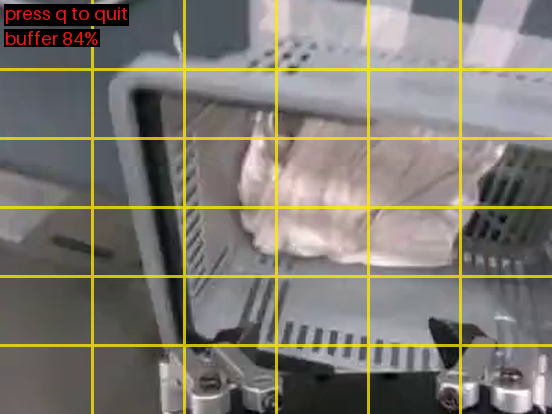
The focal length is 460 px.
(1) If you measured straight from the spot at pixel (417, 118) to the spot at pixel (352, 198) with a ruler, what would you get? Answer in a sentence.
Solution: The spot at pixel (417, 118) and the spot at pixel (352, 198) are 0.294 metres apart.
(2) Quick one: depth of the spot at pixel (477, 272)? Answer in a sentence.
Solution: The z-distance from the camera to the spot at pixel (477, 272) is 0.586 metres.
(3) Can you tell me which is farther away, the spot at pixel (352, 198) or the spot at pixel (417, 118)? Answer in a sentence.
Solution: Between the spot at pixel (352, 198) and the spot at pixel (417, 118), the more distant from the lens is the spot at pixel (352, 198).
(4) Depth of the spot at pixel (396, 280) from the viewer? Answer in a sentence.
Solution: From the lens, the spot at pixel (396, 280) is about 0.592 metres away.
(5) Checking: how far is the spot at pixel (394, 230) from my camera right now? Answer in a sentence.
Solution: The spot at pixel (394, 230) has a depth from the camera of 0.581 metres.
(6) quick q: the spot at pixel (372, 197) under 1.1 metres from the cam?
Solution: Yes
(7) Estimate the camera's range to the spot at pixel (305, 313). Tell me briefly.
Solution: The depth of the spot at pixel (305, 313) is 0.563 metres.
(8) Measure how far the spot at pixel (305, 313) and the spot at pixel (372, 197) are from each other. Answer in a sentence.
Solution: The actual distance between the spot at pixel (305, 313) and the spot at pixel (372, 197) is close to 0.168 metres.
